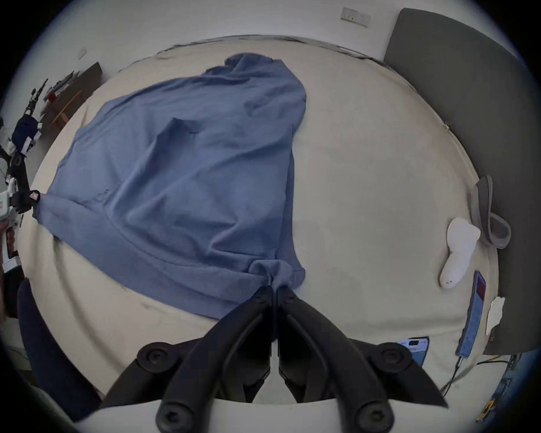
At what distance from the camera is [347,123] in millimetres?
223

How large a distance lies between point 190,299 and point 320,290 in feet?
0.39

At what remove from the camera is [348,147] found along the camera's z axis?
19.9 centimetres

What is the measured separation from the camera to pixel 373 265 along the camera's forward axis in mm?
143

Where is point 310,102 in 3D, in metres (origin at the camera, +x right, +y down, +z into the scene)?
(0.068, -0.199, 0.241)

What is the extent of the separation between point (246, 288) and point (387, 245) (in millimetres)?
152

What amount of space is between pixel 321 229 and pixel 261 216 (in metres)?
0.06

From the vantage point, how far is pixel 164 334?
11.7 cm

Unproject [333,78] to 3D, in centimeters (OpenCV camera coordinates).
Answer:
(15.6, -34.8, 30.5)

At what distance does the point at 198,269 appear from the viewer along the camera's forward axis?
0.446 feet

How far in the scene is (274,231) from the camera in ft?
0.49

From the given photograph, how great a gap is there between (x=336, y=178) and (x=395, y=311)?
16.4cm

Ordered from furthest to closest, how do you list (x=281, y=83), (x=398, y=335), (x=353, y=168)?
(x=281, y=83)
(x=353, y=168)
(x=398, y=335)

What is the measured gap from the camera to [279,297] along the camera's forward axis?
8.8cm

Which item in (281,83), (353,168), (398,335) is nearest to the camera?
(398,335)

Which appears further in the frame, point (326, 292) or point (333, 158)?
point (333, 158)

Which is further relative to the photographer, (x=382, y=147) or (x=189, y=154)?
(x=382, y=147)

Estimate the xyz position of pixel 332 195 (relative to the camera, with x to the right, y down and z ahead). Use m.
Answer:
(0.067, -0.023, 0.170)

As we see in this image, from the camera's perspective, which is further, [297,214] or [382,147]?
[382,147]

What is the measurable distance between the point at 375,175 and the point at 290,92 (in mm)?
190

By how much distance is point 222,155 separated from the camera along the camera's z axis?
6.88 inches

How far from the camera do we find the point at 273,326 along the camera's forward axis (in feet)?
0.28

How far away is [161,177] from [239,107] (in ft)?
0.47
